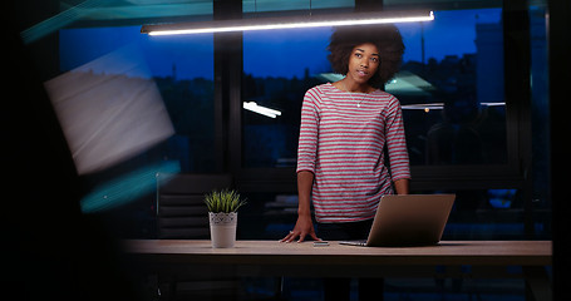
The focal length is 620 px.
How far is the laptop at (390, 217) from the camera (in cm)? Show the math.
Edge pixels: (339, 242), (439, 242)
Physical span ≈ 32.6 cm
Span in pixels = 439 - 339 = 100 px
Depth = focal length · physical span / span in pixels = 620 · 32.6 / 100 = 202.1 cm
